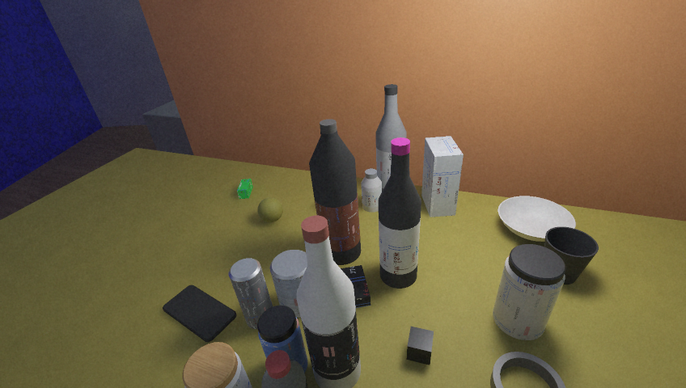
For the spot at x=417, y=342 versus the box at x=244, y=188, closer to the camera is the spot at x=417, y=342.
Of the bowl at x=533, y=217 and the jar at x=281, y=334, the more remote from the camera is the bowl.
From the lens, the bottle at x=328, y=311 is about 418 millimetres away.
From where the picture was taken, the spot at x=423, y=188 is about 910 millimetres away.
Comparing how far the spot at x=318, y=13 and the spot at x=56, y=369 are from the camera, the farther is the spot at x=318, y=13.
